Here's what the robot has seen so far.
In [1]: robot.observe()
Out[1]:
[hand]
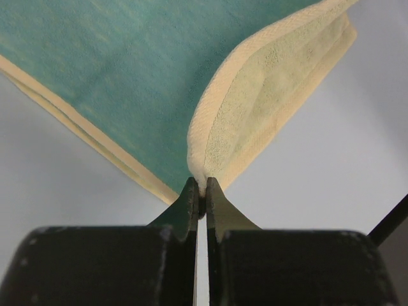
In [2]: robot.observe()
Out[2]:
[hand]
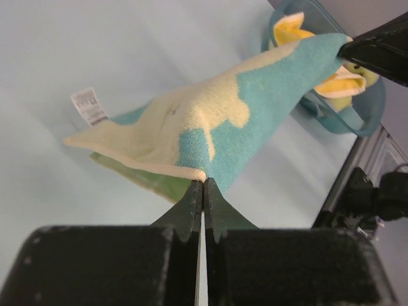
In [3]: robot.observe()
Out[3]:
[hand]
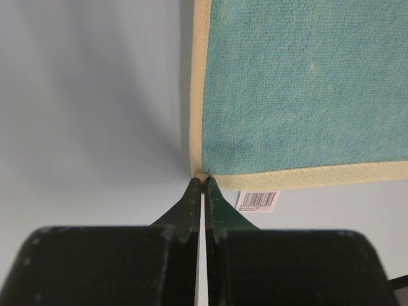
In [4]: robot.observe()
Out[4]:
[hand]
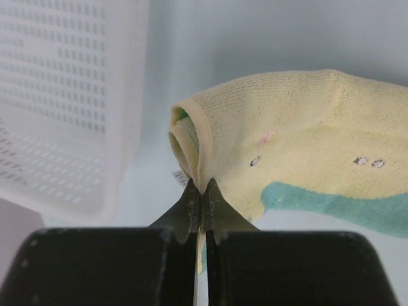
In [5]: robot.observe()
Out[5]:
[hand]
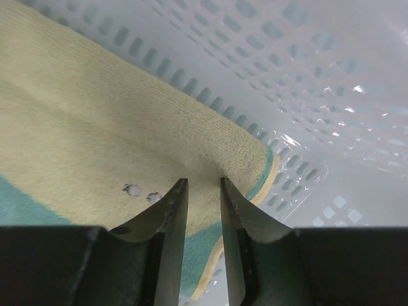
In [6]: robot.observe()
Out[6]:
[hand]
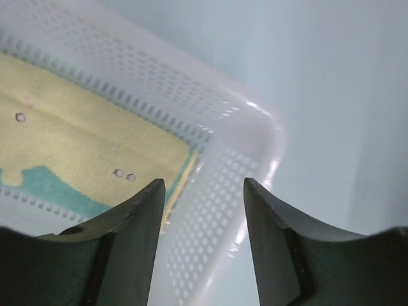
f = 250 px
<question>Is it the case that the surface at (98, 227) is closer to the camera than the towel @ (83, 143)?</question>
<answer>yes</answer>
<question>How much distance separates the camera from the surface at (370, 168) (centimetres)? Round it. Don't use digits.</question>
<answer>thirty-five centimetres</answer>
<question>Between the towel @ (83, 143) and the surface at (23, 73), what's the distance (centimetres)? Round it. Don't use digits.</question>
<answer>nine centimetres</answer>
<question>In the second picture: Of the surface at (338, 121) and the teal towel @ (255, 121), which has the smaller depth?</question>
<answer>the teal towel @ (255, 121)</answer>
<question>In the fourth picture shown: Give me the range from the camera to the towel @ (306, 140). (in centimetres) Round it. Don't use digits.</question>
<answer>twenty-one centimetres</answer>
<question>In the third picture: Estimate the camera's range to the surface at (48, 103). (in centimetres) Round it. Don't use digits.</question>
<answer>eleven centimetres</answer>
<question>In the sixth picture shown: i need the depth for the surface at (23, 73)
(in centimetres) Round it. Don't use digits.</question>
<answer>twenty-five centimetres</answer>
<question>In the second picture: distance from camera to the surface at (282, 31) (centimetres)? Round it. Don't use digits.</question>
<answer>sixty centimetres</answer>
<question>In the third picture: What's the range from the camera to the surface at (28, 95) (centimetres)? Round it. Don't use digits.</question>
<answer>eleven centimetres</answer>
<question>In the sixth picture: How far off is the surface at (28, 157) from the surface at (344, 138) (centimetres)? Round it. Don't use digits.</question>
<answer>thirty-seven centimetres</answer>
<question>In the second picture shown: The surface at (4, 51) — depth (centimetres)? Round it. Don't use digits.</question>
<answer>thirty-five centimetres</answer>
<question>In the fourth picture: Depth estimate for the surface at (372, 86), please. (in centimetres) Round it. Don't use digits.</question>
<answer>eighteen centimetres</answer>
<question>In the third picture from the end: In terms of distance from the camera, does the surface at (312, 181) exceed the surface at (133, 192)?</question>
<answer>no</answer>
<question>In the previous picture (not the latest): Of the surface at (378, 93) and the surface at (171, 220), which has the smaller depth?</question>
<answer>the surface at (171, 220)</answer>
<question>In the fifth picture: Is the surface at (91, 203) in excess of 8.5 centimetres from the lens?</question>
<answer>yes</answer>
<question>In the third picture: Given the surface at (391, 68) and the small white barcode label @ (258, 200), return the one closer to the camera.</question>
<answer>the surface at (391, 68)</answer>
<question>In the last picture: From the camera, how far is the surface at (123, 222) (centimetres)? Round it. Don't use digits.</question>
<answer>eight centimetres</answer>
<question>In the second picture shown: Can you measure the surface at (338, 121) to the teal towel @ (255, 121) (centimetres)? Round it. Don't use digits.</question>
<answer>fifty-one centimetres</answer>
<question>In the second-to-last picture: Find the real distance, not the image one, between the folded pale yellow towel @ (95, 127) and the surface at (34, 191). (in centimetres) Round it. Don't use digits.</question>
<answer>five centimetres</answer>
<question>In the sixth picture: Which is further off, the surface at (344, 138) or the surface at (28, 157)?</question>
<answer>the surface at (344, 138)</answer>
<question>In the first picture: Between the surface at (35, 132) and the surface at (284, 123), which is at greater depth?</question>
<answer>the surface at (284, 123)</answer>
